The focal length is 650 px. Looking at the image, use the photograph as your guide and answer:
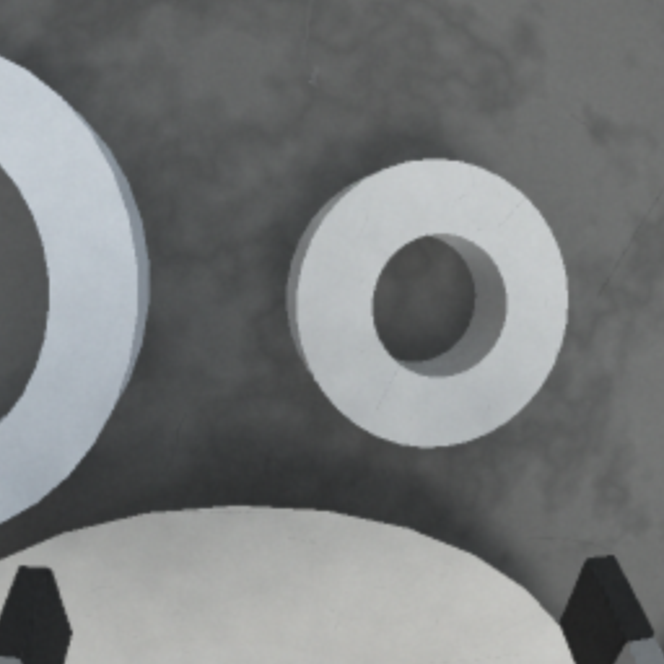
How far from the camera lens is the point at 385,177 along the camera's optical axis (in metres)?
0.136

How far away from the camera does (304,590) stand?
0.504 feet

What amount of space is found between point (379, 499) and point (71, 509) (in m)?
0.081

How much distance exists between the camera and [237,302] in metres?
0.153

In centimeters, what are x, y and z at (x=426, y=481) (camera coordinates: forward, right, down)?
(16.9, 2.6, 3.9)

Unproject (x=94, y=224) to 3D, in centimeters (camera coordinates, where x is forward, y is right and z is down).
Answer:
(12.2, -4.7, -2.2)

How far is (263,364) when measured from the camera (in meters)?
0.157

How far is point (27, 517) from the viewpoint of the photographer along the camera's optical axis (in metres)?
0.151

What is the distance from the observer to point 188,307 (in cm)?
15.1

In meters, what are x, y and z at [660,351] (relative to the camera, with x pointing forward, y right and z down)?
(0.177, 0.098, 0.004)

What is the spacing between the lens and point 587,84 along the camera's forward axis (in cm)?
16.2

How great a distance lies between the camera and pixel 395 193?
0.137m

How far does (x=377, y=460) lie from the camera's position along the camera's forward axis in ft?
0.543
